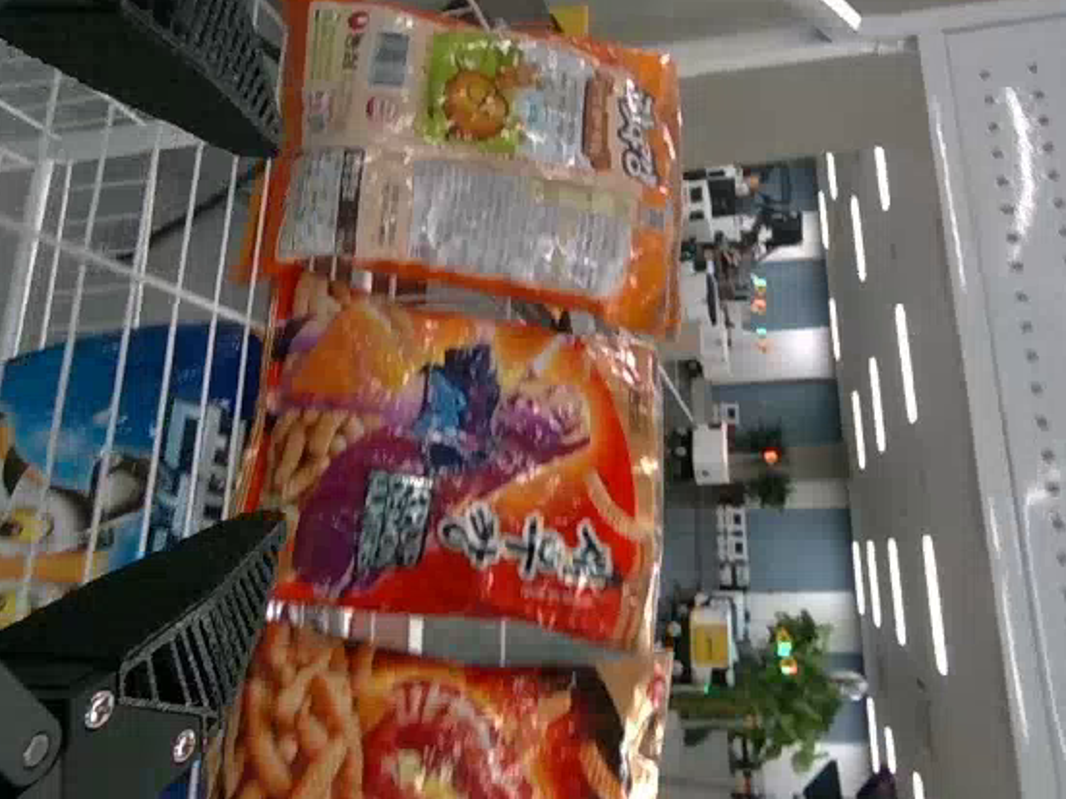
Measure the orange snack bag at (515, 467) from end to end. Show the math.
Actual size ≈ 19.9 cm
Edge pixels: (262, 431), (660, 488)
Apparent size = sqrt((660 - 262)^2 + (488 - 431)^2) = 402 px
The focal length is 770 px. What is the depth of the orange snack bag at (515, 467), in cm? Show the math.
Depth = focal length * actual size / apparent size = 770 * 19.9 / 402 = 38.1 cm
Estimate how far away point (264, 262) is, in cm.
37.6
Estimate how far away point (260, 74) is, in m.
0.134
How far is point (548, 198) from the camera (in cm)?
38.4
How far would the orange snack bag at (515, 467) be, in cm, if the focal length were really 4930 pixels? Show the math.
Depth = focal length * actual size / apparent size = 4930 * 19.9 / 402 = 244.0 cm
